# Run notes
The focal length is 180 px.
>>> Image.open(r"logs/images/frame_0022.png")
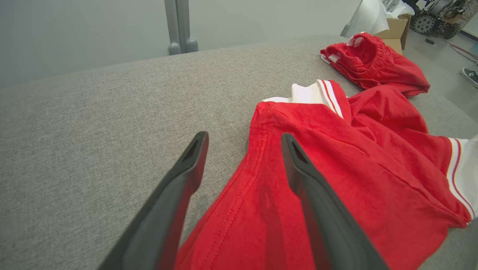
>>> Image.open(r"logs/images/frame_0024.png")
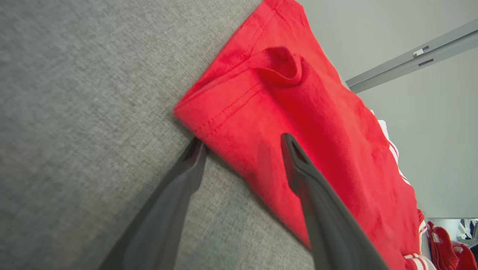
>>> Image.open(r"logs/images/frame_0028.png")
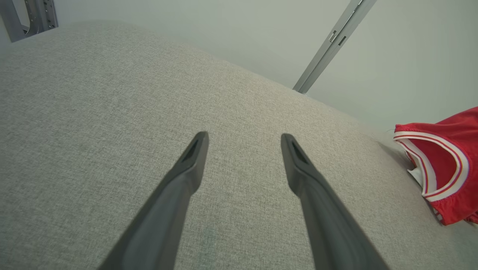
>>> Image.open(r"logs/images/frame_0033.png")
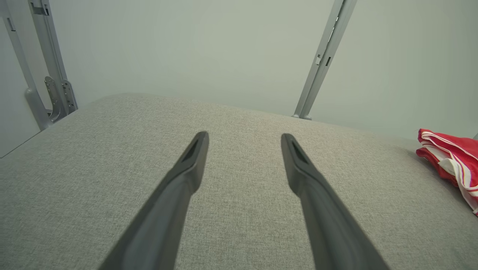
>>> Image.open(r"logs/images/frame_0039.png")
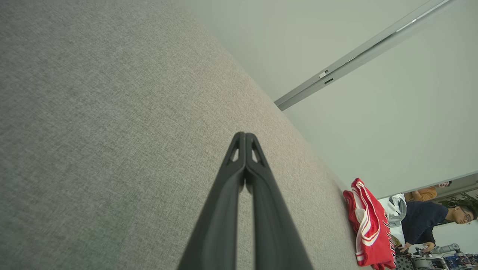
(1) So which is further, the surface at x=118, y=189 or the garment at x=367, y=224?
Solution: The garment at x=367, y=224
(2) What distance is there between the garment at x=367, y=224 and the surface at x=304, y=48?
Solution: ~54.5 cm
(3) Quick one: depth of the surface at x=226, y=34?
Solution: ~62.4 cm
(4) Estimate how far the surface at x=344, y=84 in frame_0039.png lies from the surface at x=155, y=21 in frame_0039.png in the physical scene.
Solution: ~69.9 cm
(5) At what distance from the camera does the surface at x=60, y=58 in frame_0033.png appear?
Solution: ~53.9 cm
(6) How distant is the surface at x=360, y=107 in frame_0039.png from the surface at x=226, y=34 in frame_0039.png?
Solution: ~60.9 cm
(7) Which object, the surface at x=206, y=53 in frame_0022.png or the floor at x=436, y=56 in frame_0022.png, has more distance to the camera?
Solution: The floor at x=436, y=56 in frame_0022.png
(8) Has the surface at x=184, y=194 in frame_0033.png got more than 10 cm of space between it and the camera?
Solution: No
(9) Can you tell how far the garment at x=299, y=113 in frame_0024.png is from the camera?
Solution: ~13.2 cm
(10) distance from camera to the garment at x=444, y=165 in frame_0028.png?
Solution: ~29.7 cm
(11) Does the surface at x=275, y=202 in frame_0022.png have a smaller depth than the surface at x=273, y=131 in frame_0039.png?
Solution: Yes
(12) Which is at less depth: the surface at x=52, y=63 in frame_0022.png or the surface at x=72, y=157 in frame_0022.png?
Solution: The surface at x=72, y=157 in frame_0022.png
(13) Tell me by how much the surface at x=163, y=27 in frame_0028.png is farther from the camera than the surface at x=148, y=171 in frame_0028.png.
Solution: ~43.5 cm
